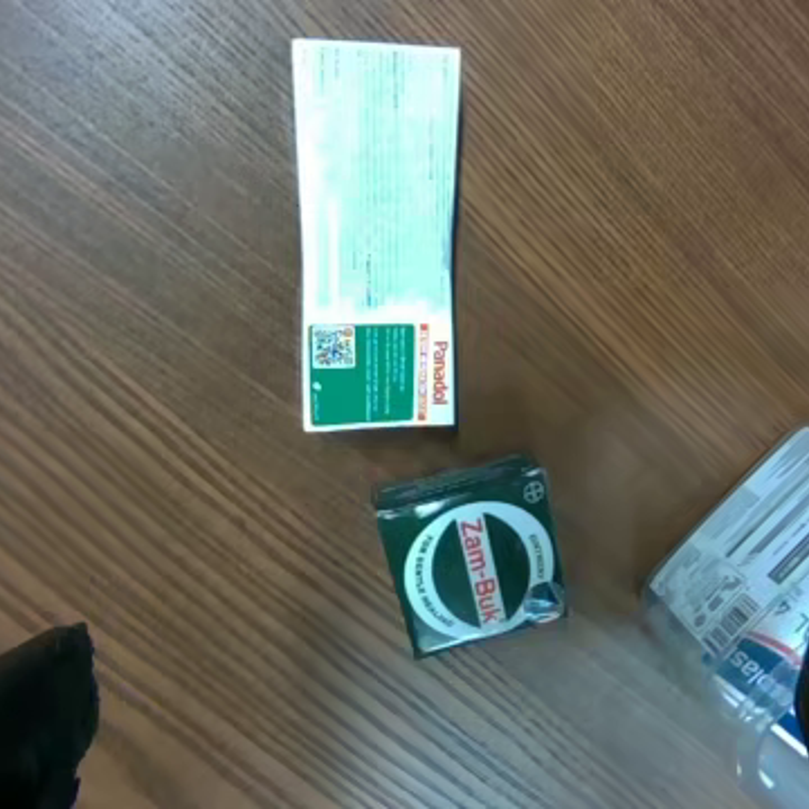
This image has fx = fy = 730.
Q: relative to the green-and-white box seen at column 376, row 91, is the small dark green Zam-Buk box seen at column 466, row 524 down or up in the photo
A: down
Q: Estimate the width of the small dark green Zam-Buk box seen at column 466, row 524: is it above 100 millimeters?
A: no
